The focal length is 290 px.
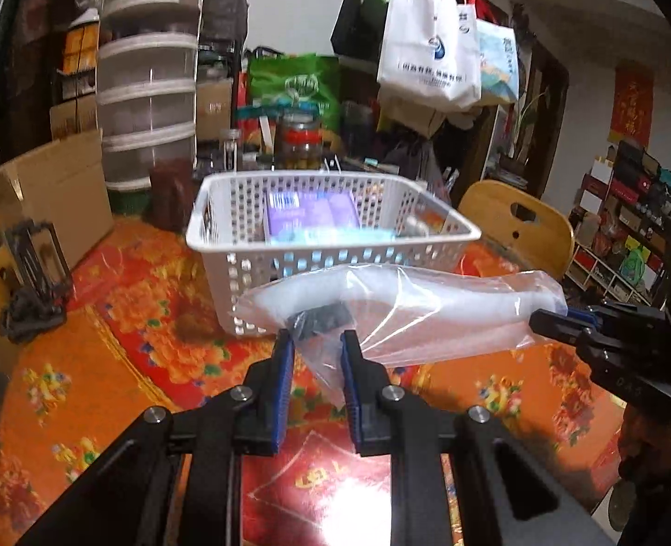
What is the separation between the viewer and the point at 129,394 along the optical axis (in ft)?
0.66

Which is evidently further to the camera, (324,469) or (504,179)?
(504,179)

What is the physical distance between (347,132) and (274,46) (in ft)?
1.89

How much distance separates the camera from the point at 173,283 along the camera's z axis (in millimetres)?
340

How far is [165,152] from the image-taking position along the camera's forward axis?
1.545ft

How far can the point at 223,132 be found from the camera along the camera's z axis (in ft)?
1.78

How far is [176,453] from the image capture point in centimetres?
5.9

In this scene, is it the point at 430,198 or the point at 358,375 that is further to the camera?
the point at 430,198

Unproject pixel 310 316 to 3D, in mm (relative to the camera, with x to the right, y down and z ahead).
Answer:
(-11, 19, 125)

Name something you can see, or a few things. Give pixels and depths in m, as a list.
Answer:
- table [91,380]: 0.196 m
- basket [323,231]: 0.324 m

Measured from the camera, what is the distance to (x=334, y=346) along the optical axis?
12.8 centimetres

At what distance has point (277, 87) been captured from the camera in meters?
0.92

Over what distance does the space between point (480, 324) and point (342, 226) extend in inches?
9.16

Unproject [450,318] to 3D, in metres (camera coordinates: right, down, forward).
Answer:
(0.061, 0.024, 0.141)

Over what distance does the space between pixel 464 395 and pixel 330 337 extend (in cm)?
22.1

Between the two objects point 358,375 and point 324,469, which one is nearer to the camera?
point 358,375

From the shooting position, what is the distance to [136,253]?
1.251 feet

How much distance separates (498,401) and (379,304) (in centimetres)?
24.0
